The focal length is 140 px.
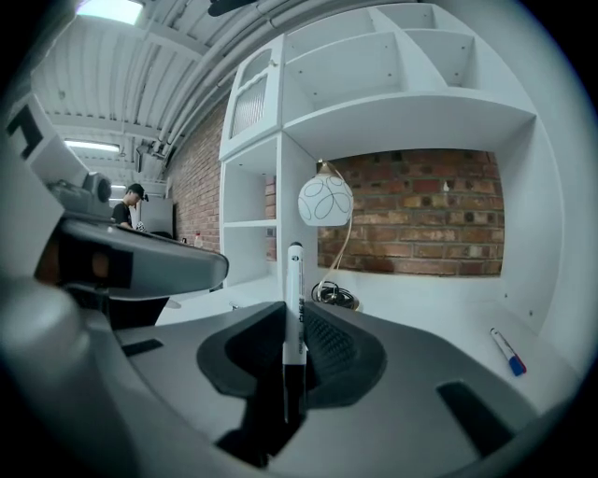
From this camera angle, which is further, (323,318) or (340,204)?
(340,204)

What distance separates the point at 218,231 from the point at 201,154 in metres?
1.00

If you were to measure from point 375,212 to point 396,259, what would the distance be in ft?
0.63

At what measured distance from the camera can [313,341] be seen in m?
0.09

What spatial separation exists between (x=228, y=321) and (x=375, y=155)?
2.092 ft

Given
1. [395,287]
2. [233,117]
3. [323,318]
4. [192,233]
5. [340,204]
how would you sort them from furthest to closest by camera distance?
[192,233]
[233,117]
[395,287]
[340,204]
[323,318]

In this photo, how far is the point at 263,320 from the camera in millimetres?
78

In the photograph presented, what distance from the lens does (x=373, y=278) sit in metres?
0.43

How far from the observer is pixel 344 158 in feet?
1.76

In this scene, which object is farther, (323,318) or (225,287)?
(225,287)

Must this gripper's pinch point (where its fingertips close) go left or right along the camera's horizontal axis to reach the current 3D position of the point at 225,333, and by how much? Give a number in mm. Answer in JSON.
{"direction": "left", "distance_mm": 27}

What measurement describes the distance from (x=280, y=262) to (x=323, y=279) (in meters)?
0.11

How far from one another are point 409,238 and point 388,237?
0.08 meters

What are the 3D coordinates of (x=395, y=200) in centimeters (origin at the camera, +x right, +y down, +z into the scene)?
(35.7, -12.1, 44.8)

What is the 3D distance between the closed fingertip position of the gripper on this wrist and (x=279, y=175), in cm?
30.3

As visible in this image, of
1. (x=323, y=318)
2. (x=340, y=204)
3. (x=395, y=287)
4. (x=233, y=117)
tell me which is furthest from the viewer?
(x=233, y=117)

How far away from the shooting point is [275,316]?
0.09 meters

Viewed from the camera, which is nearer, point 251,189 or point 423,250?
point 423,250

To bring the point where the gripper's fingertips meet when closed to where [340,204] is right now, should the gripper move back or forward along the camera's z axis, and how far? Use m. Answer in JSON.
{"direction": "forward", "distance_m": 0.169}

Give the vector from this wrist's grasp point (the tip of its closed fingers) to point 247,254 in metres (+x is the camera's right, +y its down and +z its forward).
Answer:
(-0.206, 0.036, 0.460)

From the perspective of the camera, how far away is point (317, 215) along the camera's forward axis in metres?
0.29

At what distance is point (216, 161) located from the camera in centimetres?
108.3

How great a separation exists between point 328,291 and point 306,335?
0.31 meters

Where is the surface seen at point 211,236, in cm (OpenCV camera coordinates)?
(-76.7, 3.0, 113.9)

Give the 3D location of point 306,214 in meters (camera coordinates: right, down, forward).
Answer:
(0.018, -0.042, 0.306)

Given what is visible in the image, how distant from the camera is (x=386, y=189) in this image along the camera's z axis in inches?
18.21

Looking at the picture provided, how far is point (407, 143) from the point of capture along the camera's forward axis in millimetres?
328
